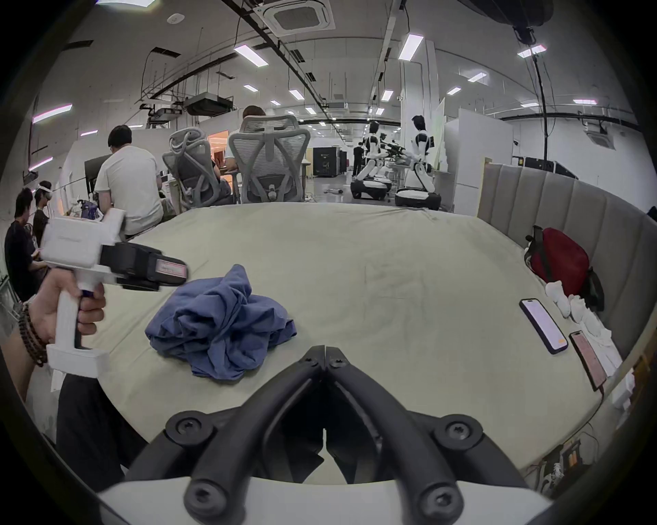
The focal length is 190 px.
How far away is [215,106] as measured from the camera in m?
4.350

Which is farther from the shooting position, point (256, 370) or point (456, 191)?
point (456, 191)

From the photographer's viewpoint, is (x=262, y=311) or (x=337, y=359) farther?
(x=262, y=311)

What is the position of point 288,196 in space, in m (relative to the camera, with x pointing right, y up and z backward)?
(-0.282, 0.470, -1.304)

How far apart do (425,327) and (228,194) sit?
1.709 m

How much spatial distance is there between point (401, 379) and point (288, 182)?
51.36 inches

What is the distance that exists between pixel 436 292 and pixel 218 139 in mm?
7884

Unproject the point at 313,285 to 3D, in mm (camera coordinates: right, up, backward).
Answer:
(-30, -46, -388)

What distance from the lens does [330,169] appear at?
646.7 cm

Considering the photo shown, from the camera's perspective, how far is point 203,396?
6.66 inches

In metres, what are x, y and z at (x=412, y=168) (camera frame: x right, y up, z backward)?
(1.280, 1.442, -2.591)

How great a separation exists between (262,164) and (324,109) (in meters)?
7.503

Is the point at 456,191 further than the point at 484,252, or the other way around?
the point at 456,191

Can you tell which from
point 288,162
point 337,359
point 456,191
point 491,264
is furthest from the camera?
point 456,191

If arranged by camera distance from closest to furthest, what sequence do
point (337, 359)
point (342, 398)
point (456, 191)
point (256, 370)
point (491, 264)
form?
point (342, 398), point (337, 359), point (256, 370), point (491, 264), point (456, 191)

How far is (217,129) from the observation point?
5148 millimetres

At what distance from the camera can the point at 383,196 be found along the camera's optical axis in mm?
3467

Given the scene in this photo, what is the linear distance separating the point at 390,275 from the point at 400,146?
262.1 cm

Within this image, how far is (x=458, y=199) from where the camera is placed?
2.478 meters

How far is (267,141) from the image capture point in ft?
3.195

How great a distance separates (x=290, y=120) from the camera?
950 mm

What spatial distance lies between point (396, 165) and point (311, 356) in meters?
3.752

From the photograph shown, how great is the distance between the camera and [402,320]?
29.9 centimetres
